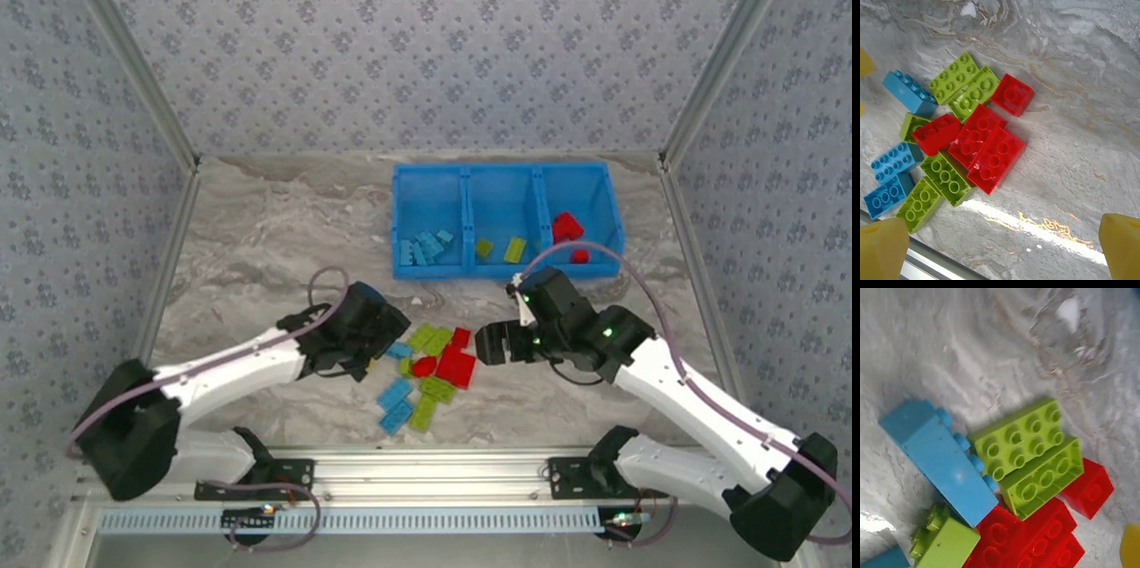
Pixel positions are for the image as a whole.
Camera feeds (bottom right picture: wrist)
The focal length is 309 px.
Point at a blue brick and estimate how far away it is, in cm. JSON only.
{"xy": [941, 464], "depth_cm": 13.3}
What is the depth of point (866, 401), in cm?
13.9
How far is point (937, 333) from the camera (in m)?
0.15
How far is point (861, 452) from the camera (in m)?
0.14
